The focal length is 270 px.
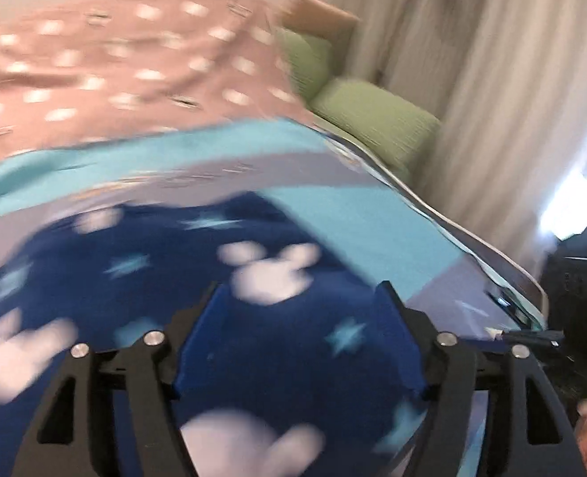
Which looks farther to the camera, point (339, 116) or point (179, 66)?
point (339, 116)

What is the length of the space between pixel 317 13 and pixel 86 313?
1.454 m

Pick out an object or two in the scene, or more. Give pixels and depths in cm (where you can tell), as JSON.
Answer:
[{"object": "polka-dot cover", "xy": [91, 66], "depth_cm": 57.9}, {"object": "navy fleece garment", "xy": [188, 262], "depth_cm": 23.6}, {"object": "bed", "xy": [366, 217], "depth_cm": 41.4}, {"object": "pale curtain", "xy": [521, 80]}]

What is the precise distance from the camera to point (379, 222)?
415mm

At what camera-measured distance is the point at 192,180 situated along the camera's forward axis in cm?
37.2

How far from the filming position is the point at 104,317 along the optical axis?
0.164m

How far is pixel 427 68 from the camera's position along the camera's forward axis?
3.144 ft

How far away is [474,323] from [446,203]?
3.509 ft

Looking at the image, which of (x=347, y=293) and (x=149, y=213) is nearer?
(x=347, y=293)

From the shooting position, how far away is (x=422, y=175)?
122.7 centimetres

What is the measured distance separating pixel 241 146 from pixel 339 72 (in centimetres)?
108.0

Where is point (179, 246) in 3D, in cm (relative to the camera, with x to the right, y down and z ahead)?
(-11.0, 1.0, 24.8)

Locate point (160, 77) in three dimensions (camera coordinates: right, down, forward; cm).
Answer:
(-44.1, -51.0, 70.1)

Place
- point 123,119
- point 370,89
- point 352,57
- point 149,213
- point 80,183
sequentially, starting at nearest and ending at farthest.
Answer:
1. point 149,213
2. point 80,183
3. point 123,119
4. point 370,89
5. point 352,57

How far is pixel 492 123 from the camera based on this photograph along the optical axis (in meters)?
0.869

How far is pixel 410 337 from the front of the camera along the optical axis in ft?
0.257

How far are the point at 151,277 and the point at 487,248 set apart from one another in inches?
28.42

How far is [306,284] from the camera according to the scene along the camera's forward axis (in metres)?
0.240
